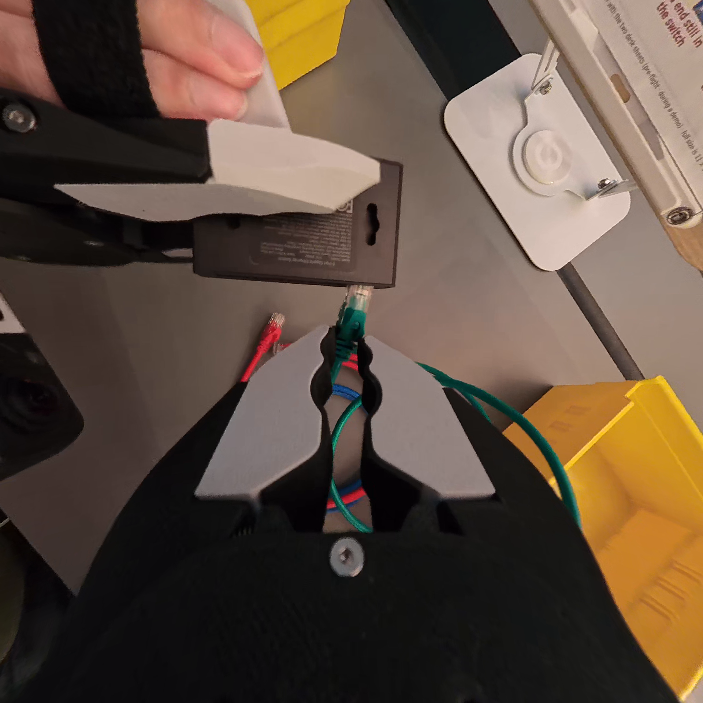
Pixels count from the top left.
(1) Check which of the white mount plate at pixel (532,159) and the spot at pixel (18,372) is farther from the camera. Tell me briefly.
Solution: My answer is the white mount plate at pixel (532,159).
(2) Is the distance from the camera to the spot at pixel (510,211) greater than the distance to the spot at pixel (133,340)? (Y/N)
Solution: Y.
(3) Tell me the distance from the viewpoint to the spot at pixel (69,503). Tell me briefly.
Solution: Approximately 25.6 cm.
